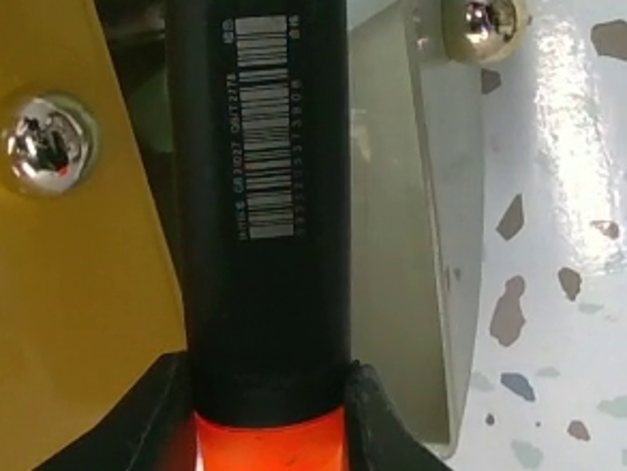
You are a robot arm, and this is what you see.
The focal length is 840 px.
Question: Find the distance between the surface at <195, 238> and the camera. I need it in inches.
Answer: 4.8in

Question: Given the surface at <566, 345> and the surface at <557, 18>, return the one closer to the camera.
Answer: the surface at <557, 18>

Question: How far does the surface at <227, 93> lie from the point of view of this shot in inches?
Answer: 4.4in

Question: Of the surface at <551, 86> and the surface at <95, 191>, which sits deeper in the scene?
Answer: the surface at <551, 86>

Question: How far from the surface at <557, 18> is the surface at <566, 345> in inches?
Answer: 4.7in

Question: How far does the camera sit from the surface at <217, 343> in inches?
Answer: 5.0in

